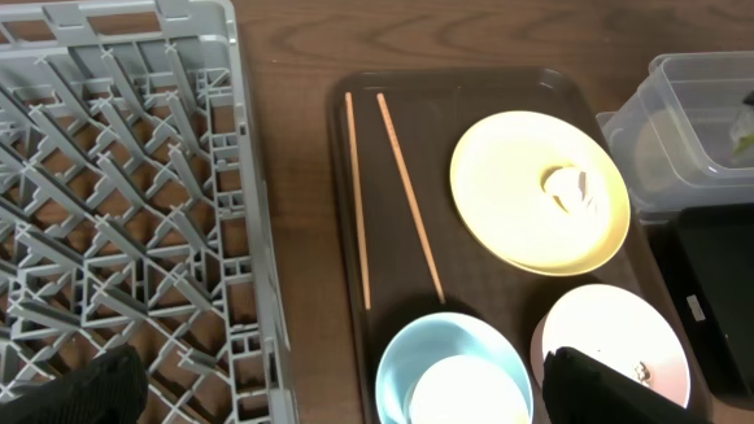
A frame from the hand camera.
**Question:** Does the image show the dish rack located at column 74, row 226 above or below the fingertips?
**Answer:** above

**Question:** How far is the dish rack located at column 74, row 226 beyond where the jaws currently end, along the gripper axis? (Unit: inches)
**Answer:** 10.7 inches

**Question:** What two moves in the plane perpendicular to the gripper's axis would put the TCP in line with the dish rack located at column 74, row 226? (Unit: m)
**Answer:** 0.245 metres left and 0.101 metres down

